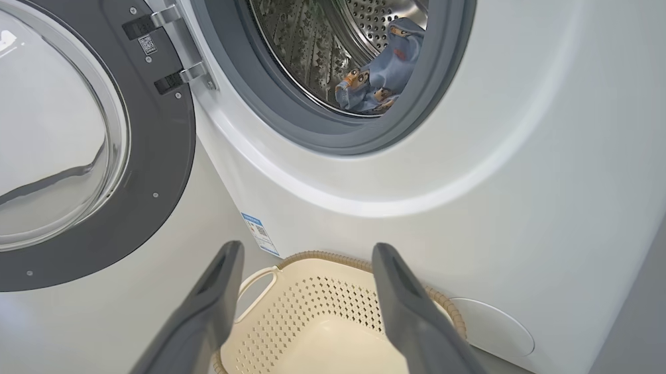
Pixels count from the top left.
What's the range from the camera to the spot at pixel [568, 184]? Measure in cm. 23.8 centimeters.
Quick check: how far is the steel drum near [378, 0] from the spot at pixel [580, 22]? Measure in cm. 46.5 centimeters.
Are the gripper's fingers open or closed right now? They're open.
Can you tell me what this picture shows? A gripper is reaching toward a cream laundry basket in front of a white front-loading washing machine, which has its door open and a blue patterned cloth inside.
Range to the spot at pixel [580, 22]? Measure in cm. 18.9 centimeters.
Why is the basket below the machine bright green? The basket isn't green; it's cream-colored.
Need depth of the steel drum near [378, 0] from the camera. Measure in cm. 58.4 centimeters.
